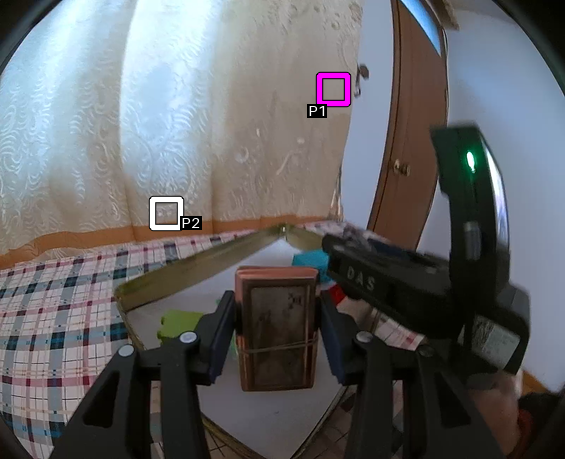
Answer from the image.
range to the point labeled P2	16.5 inches.
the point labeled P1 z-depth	17.8 inches.
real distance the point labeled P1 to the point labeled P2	20.3 inches.
